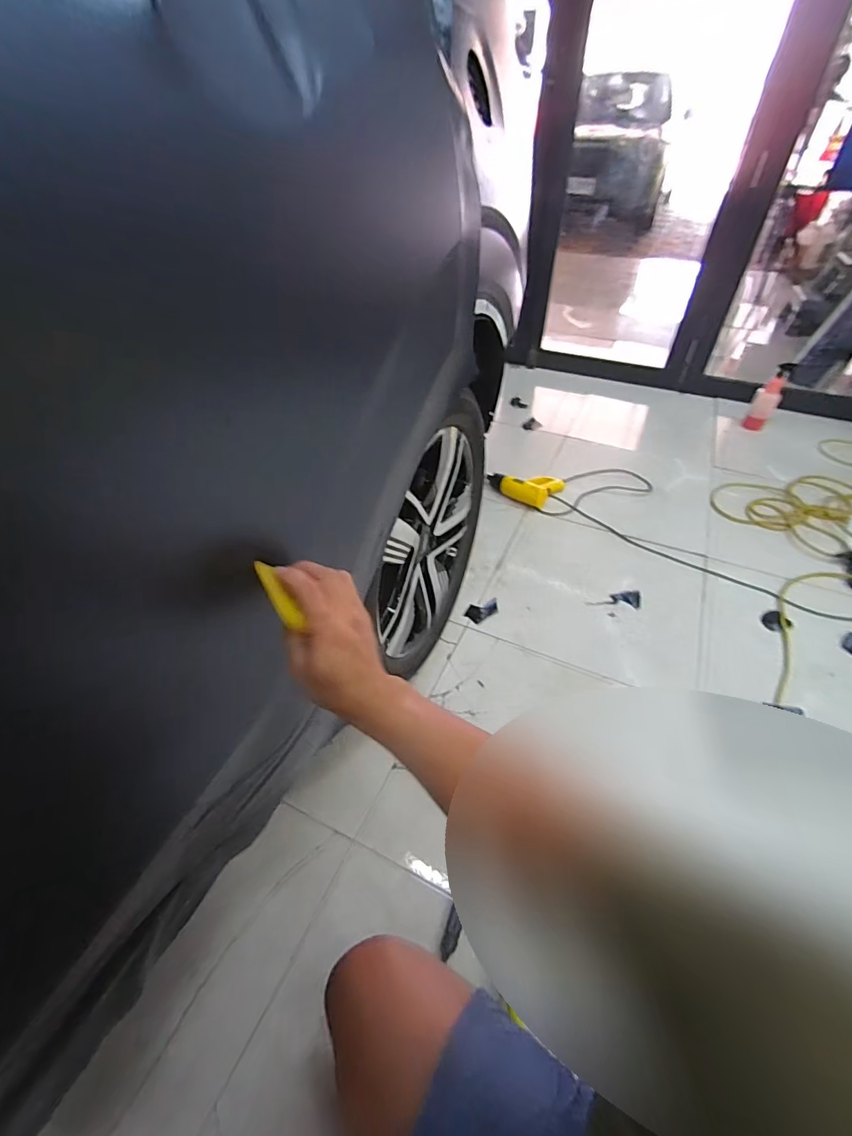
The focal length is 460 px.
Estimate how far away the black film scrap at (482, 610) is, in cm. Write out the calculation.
Endpoints: (467, 619), (496, 600)
Physical size ≈ 10.2 cm
Size in the image = √((496 - 467)² + (619 - 600)²) = 35 px
Depth = focal length · physical size / size in the image = 460 · 10.2 / 35 = 134.1 cm
